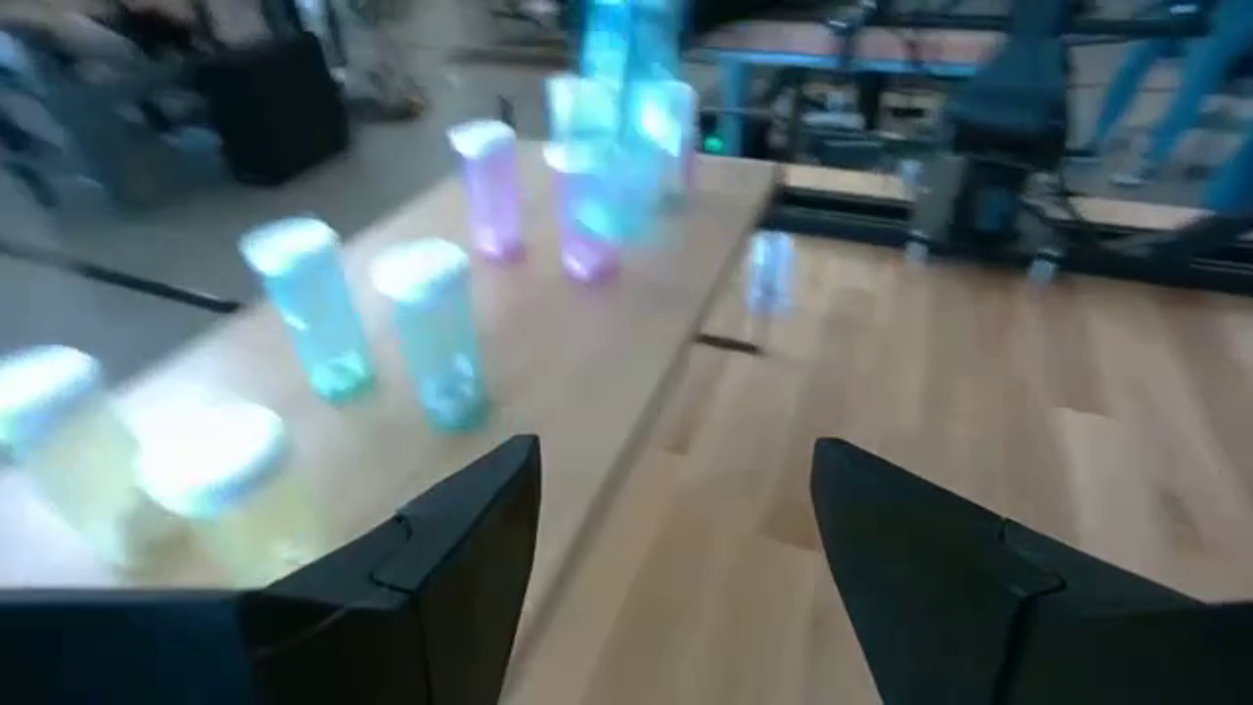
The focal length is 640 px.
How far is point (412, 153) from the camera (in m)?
3.150
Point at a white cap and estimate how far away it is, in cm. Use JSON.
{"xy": [216, 441], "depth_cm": 13.3}
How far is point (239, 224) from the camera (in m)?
2.597
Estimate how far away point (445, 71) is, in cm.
427.2
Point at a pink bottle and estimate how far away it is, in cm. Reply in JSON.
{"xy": [484, 138], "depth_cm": 28.9}
